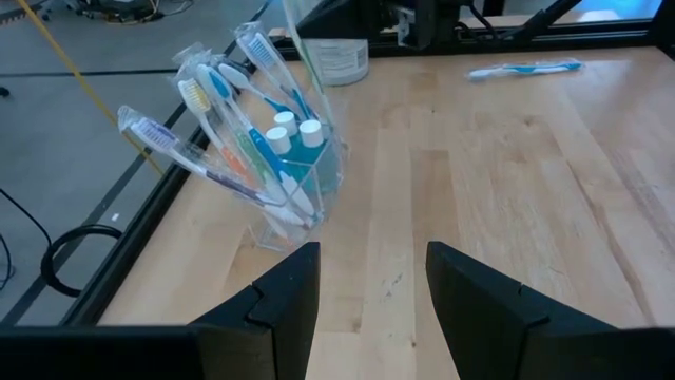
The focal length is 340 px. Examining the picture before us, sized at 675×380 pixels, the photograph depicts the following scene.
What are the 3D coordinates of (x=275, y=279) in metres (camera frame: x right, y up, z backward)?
(-0.015, -0.020, -0.078)

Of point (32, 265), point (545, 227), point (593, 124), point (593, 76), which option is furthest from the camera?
point (32, 265)

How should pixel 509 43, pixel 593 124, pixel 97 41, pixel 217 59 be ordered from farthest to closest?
1. pixel 97 41
2. pixel 509 43
3. pixel 593 124
4. pixel 217 59

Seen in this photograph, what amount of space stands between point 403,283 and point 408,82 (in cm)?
37.8

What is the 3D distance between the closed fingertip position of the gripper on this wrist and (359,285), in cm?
22.9

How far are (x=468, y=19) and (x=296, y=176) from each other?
1.812 ft

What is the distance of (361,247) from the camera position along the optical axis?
0.358 metres

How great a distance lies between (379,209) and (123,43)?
385.9 centimetres

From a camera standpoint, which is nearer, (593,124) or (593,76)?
(593,124)

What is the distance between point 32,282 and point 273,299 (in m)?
1.914

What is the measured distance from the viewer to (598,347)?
0.140 ft

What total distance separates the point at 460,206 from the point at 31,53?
4519 millimetres

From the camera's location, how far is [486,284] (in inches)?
2.91

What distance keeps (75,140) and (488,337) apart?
277.0 centimetres

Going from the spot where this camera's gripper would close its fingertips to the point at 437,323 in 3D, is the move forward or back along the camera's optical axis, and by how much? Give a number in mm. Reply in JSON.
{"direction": "forward", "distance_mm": 186}

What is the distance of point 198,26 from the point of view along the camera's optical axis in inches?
132.18

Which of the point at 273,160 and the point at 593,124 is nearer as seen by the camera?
the point at 273,160

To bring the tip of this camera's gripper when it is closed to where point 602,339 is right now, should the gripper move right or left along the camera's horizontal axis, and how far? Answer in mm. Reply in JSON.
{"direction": "right", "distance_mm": 23}

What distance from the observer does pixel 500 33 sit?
24.55 inches

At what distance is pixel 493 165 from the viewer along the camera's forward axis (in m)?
0.423

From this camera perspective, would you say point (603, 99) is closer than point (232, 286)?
No

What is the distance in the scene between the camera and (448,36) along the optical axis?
62.5 cm

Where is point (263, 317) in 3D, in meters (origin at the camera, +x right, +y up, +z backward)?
(-0.014, -0.022, -0.061)

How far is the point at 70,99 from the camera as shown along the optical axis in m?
2.594

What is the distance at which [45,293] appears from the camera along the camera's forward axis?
4.544ft

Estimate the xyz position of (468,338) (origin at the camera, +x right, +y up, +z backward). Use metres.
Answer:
(0.029, -0.033, -0.078)

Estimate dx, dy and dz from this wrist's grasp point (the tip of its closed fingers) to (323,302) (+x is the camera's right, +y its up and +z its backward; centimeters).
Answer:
(-2.6, -8.3, -21.1)
